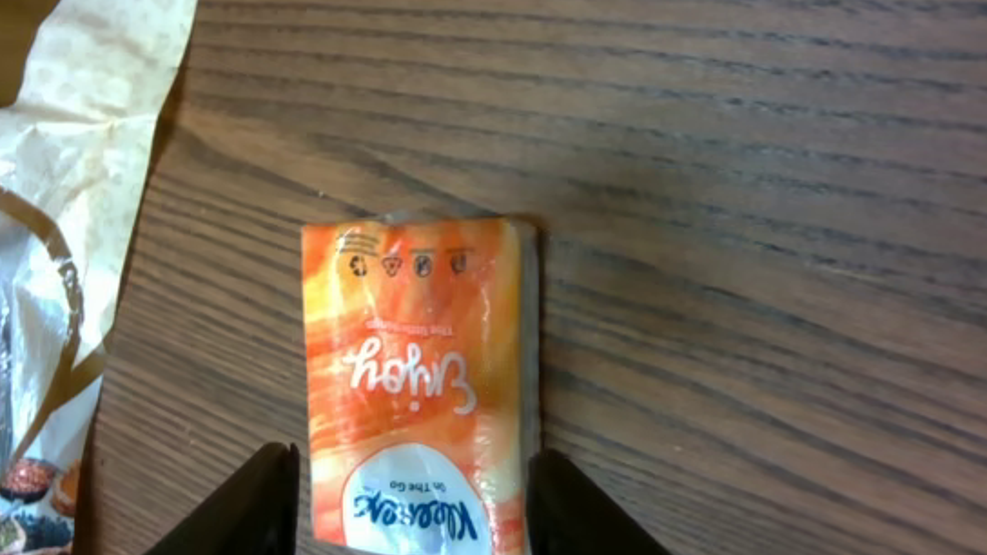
Figure out the three-component gripper-frame offset to the tan-and-brown snack pouch at (x=13, y=55). Tell me briefly.
Looks like 11.8 cm left, 5.5 cm up and 10.6 cm forward.
Is the small orange sachet at (x=416, y=289) less than 6 cm away from the gripper tips or not? Yes or no?
Yes
